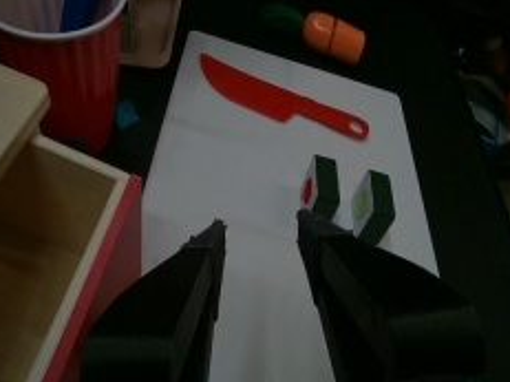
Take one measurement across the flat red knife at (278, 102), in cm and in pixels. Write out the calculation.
True size ≈ 19.2 cm
Opposite edges: (201, 71), (365, 138)
Size in the image = √((365 − 201)² + (138 − 71)²) = 177 px
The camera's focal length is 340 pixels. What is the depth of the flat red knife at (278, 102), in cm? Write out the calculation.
Depth = focal length × true size / size in the image = 340 × 19.2 / 177 = 36.9 cm
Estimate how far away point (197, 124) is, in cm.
34.5
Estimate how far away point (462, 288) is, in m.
0.322
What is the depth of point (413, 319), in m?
0.071
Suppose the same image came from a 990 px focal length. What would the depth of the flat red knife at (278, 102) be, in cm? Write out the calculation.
Depth = focal length × true size / size in the image = 990 × 19.2 / 177 = 107.4 cm
